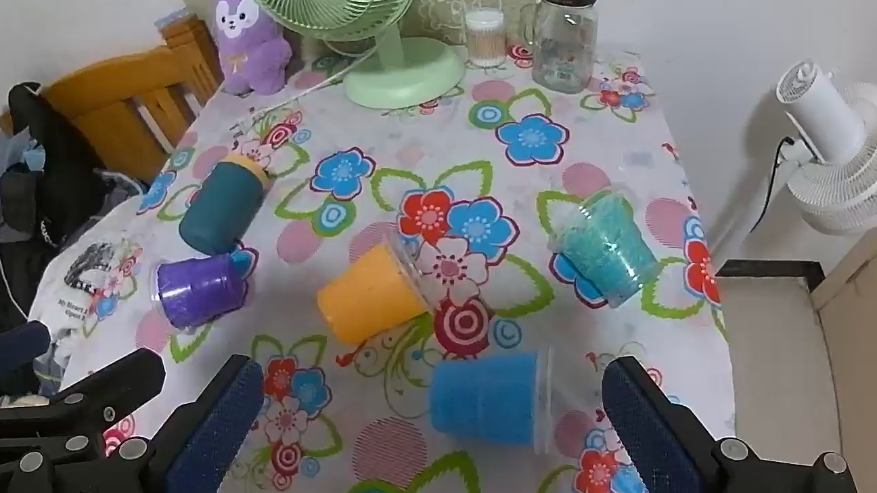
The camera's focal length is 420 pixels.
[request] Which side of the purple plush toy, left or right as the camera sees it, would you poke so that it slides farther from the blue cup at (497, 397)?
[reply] right
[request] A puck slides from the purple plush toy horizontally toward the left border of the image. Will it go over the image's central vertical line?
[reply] no
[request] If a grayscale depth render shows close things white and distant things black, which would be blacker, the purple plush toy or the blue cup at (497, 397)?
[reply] the purple plush toy
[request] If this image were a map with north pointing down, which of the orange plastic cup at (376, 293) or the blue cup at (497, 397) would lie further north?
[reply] the blue cup
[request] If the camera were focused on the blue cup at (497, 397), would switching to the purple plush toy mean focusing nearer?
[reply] no
